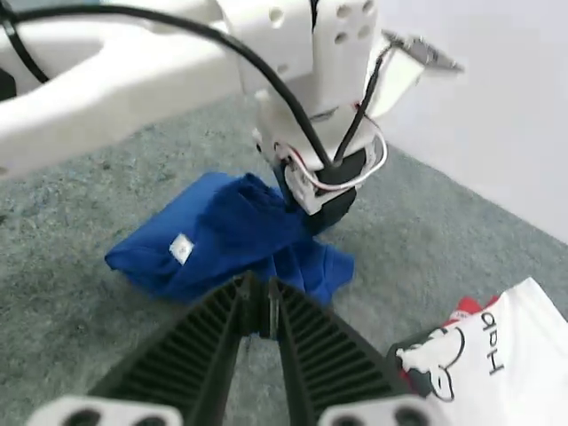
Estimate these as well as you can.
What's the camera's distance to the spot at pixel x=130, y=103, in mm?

~141 mm

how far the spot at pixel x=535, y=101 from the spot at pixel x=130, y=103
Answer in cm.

~47.5 cm

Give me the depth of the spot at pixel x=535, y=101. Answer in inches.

~18.2 in

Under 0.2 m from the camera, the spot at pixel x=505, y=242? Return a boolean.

false

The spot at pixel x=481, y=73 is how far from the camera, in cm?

~47.1 cm

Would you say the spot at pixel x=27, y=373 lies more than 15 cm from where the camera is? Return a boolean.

true

